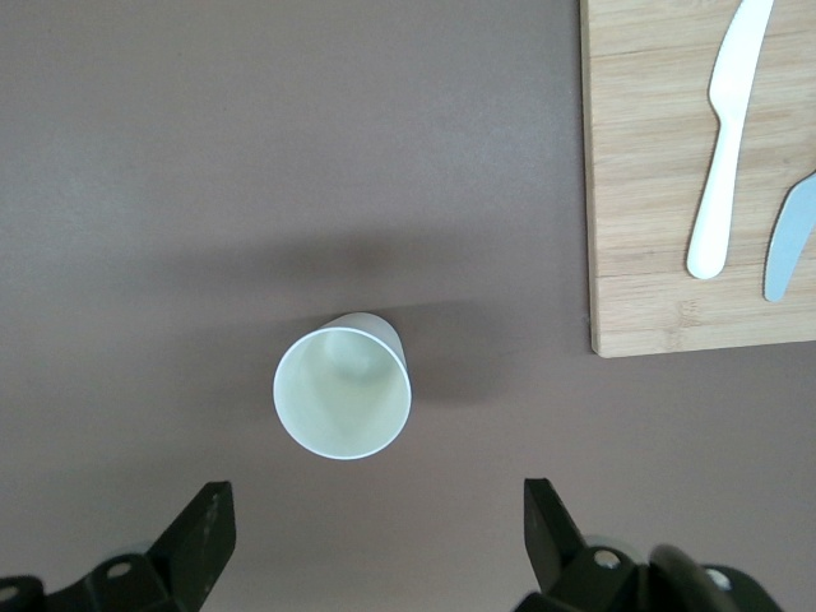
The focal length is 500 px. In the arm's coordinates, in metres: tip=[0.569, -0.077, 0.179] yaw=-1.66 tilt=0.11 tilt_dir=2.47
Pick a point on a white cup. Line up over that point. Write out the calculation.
White cup: pixel (341, 388)
Where the gripper would land: (408, 339)
Offset right in the picture ≈ -0.045 m
Offset up in the picture ≈ -0.030 m
Picture right, in the arm's axes = (cos(yaw), sin(yaw)) = (cos(-1.66), sin(-1.66)) = (-0.089, -0.996)
Picture up, in the arm's axes = (-sin(yaw), cos(yaw)) = (0.996, -0.089)
Move = offset right * picture right + offset up * picture up = -0.045 * (-0.089, -0.996) + (-0.030) * (0.996, -0.089) = (-0.026, 0.047) m
New position = tip + move = (0.569, -0.077) + (-0.026, 0.047) = (0.543, -0.030) m
Length of the move = sqrt((-0.026)^2 + 0.047^2) = 0.054 m
Lined up to begin with (within 0.02 m)? 0.054 >= 0.02, so no
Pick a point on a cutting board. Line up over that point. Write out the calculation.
Cutting board: pixel (647, 50)
Where the gripper would land: (408, 339)
Offset right in the picture ≈ 0.144 m
Offset up in the picture ≈ 0.179 m
Picture right, in the arm's axes = (cos(yaw), sin(yaw)) = (cos(-1.66), sin(-1.66)) = (-0.089, -0.996)
Picture up, in the arm's axes = (-sin(yaw), cos(yaw)) = (0.996, -0.089)
Move = offset right * picture right + offset up * picture up = 0.144 * (-0.089, -0.996) + 0.179 * (0.996, -0.089) = (0.165, -0.159) m
New position = tip + move = (0.569, -0.077) + (0.165, -0.159) = (0.734, -0.236) m
Length of the move = sqrt(0.165^2 + (-0.159)^2) = 0.229 m
Lined up to begin with (within 0.02 m)? 0.229 >= 0.02, so no
